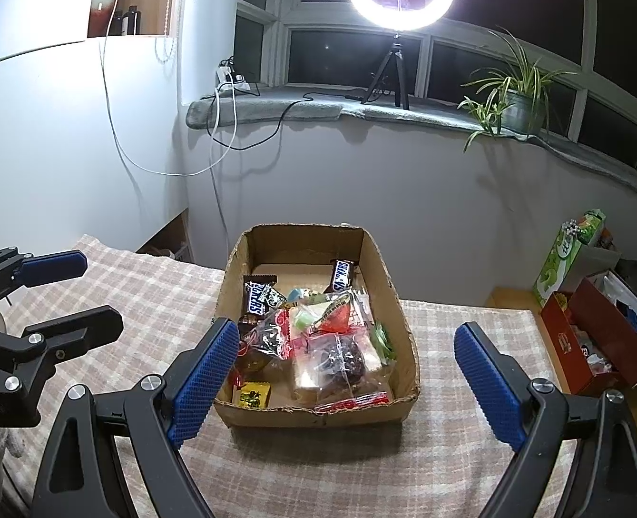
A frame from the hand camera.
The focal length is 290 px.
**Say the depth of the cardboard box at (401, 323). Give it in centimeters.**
25.4 centimeters

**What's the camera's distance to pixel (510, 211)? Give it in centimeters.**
61.4 centimeters

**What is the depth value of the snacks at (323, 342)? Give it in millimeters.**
234 millimeters

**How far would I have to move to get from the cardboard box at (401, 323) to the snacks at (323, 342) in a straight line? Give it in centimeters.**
7.5 centimeters

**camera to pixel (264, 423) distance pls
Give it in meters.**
0.195 meters

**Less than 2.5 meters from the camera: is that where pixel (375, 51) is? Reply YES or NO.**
YES

